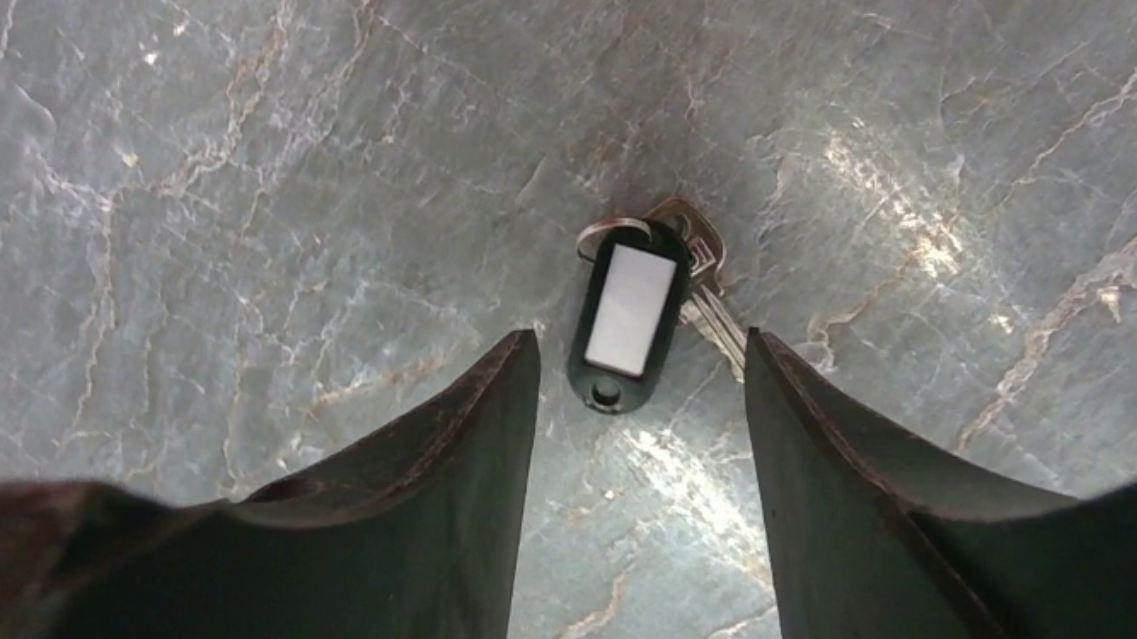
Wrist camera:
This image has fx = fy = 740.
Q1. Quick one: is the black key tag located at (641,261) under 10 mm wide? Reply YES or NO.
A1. NO

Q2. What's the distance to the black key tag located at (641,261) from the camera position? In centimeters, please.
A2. 16.9

